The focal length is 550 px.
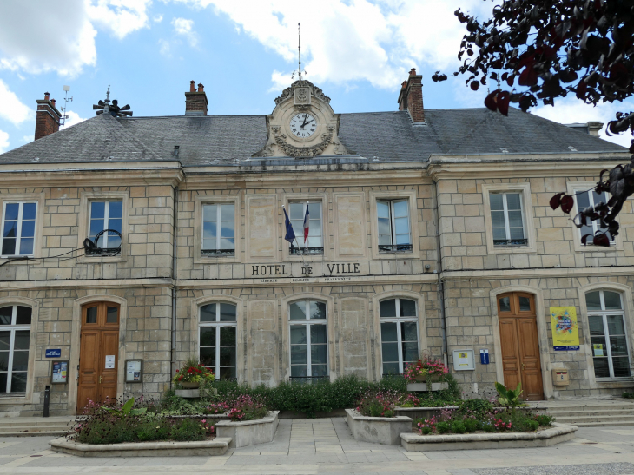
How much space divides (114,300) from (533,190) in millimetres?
9924

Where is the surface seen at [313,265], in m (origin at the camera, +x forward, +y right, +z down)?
(12.73, -0.09, 0.65)

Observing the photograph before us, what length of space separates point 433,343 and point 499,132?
598 cm

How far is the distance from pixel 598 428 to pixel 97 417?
29.4ft

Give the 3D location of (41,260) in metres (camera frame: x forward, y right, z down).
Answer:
(12.30, -6.21, 0.53)

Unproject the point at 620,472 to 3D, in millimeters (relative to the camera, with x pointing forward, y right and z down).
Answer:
(6617, 3681, 2854)

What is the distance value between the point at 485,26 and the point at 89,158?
11032mm

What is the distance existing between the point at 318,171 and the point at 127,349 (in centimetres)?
586

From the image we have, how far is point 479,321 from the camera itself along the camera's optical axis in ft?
39.8

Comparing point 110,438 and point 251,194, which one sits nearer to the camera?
point 110,438

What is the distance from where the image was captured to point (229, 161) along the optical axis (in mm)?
13609

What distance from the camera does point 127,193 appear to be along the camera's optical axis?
41.4 ft

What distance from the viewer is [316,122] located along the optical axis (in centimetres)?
1324

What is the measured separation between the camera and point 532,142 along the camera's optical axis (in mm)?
13906

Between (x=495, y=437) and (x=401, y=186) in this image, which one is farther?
(x=401, y=186)

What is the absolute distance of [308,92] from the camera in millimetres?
13203

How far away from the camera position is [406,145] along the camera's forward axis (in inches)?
563

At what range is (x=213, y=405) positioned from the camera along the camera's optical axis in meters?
10.3

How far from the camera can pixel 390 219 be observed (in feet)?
43.0

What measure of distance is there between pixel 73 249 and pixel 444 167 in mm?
8674

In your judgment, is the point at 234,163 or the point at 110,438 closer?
the point at 110,438
